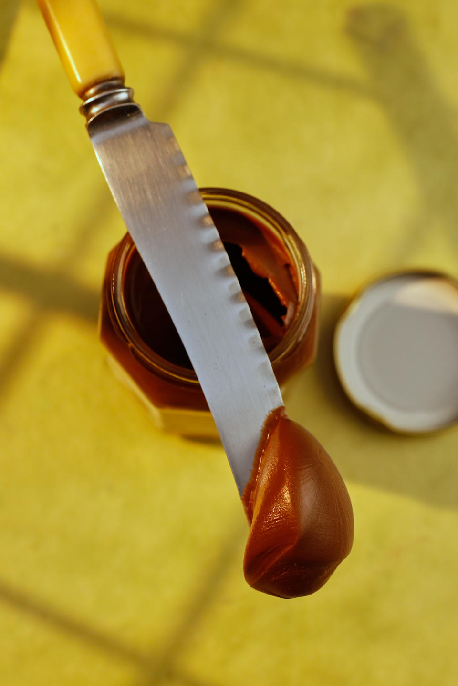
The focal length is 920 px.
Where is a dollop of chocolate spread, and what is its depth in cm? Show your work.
Position in the image: (294, 511)
Edge pixels: (283, 408), (296, 597)
Apparent size = sqrt((296 - 283)**2 + (597 - 408)**2) = 189 px
Real size ~ 5.1 cm
Distance from the camera = focal length * real size / apparent size = 920 * 5.1 / 189 = 24.8 cm
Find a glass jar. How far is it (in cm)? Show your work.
Position in the image: (262, 287)
Edge pixels: (121, 379), (303, 243)
Apparent size = sqrt((303 - 121)**2 + (379 - 243)**2) = 227 px
Real size ~ 7.4 cm
Distance from the camera = focal length * real size / apparent size = 920 * 7.4 / 227 = 30.0 cm
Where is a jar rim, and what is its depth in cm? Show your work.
Position in the image: (270, 226)
Edge pixels: (122, 333), (303, 244)
Apparent size = sqrt((303 - 122)**2 + (333 - 244)**2) = 202 px
Real size ~ 6.4 cm
Distance from the camera = focal length * real size / apparent size = 920 * 6.4 / 202 = 29.1 cm
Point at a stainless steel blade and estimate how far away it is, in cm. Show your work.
Position in the image: (189, 277)
Edge pixels: (123, 116), (244, 486)
Apparent size = sqrt((244 - 123)**2 + (486 - 116)**2) = 389 px
Real size ~ 11.1 cm
Distance from the camera = focal length * real size / apparent size = 920 * 11.1 / 389 = 26.3 cm
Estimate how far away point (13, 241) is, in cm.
38.7
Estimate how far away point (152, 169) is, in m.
0.26
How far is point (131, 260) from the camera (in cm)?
29.9
